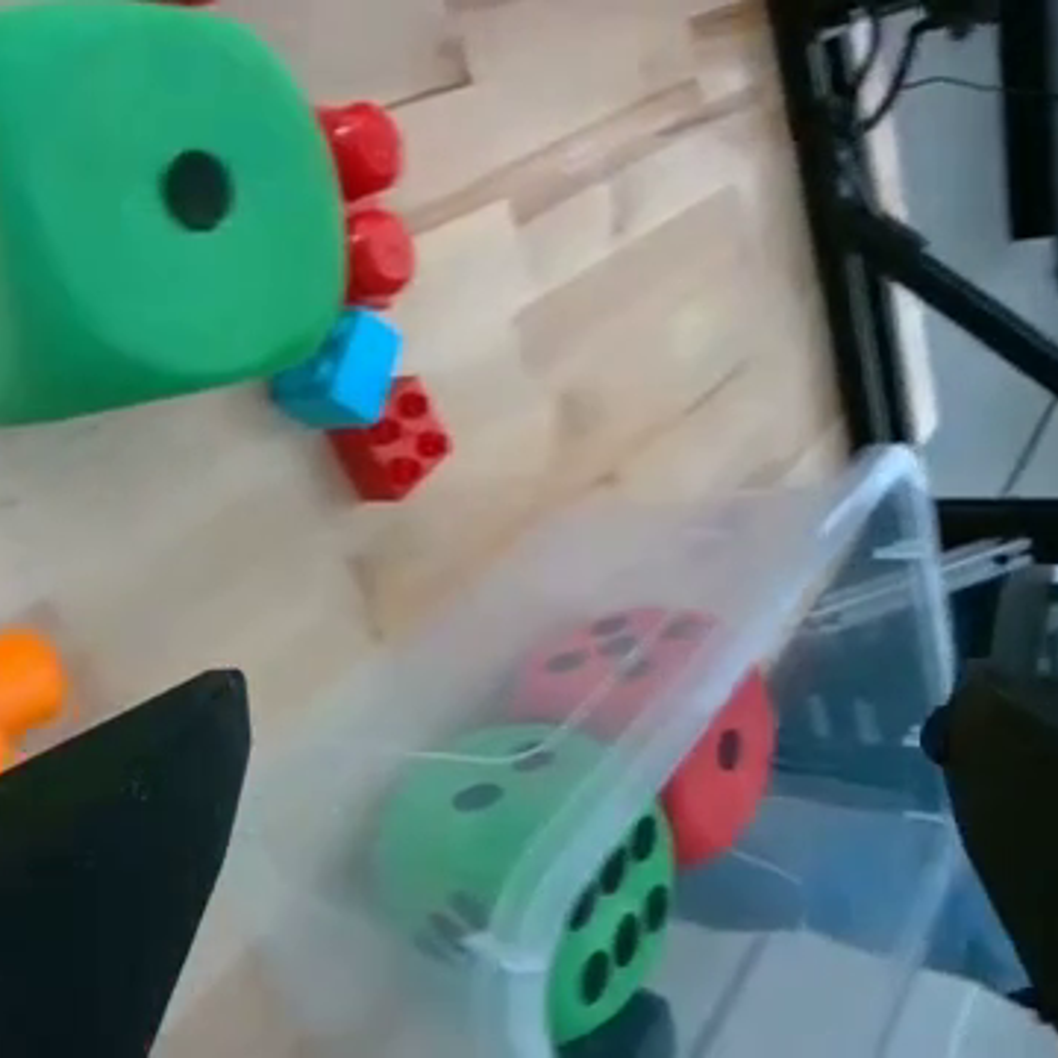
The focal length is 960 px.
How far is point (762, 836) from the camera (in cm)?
42.7
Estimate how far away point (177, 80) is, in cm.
19.4
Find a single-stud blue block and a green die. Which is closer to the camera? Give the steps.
Single-stud blue block: at (330, 392), depth: about 28.6 cm
Green die: at (107, 221), depth: about 18.4 cm
Compare the depths: 18.4 < 28.6
Closer to the camera: green die
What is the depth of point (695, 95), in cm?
49.4
